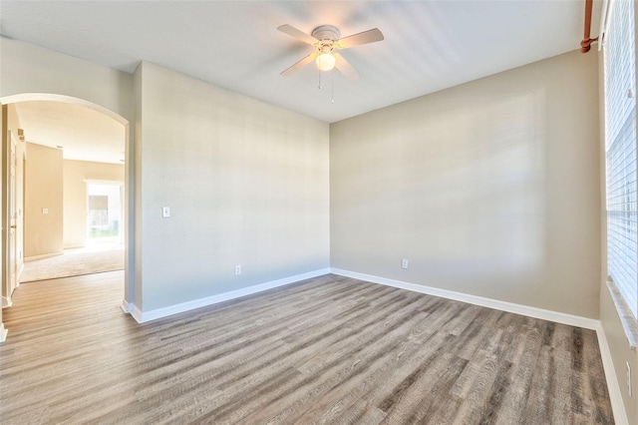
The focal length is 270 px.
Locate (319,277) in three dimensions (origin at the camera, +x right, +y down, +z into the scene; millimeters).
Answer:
(9, 1128, 4648)

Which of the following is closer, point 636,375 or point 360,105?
point 636,375

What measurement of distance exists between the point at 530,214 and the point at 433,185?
1134mm

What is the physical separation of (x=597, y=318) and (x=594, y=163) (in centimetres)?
150

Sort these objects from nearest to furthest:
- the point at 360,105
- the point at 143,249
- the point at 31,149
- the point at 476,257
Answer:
the point at 143,249
the point at 476,257
the point at 360,105
the point at 31,149

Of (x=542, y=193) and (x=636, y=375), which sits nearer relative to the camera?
(x=636, y=375)

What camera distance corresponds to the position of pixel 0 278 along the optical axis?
7.59 feet

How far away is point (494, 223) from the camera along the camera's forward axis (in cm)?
318

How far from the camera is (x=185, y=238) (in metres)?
3.15

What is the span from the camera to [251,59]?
284cm

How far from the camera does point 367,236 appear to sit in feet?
14.6

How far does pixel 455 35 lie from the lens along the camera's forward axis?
2.45 metres

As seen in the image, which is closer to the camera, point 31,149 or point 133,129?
point 133,129

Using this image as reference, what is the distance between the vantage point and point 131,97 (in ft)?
10.2

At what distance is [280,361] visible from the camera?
82.9 inches

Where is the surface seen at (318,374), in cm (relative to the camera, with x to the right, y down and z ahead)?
(0, 117, 194)

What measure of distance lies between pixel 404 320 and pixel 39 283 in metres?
5.45

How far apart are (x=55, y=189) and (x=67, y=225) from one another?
6.35 ft

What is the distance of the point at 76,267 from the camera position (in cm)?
535

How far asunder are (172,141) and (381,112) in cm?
299

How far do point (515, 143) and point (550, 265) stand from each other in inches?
54.1

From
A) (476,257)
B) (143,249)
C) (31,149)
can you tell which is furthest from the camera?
(31,149)

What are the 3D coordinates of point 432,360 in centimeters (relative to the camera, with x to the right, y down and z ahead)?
(89, 116, 211)
